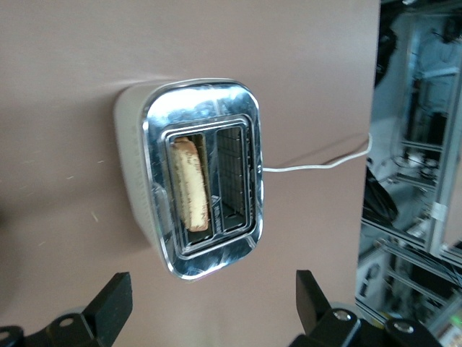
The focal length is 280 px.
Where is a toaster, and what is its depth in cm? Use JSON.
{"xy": [209, 113], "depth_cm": 31.1}
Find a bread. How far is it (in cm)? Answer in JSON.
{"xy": [186, 162], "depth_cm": 30.2}
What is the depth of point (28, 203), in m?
0.40
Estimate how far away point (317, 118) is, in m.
0.66
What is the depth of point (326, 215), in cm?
77.1
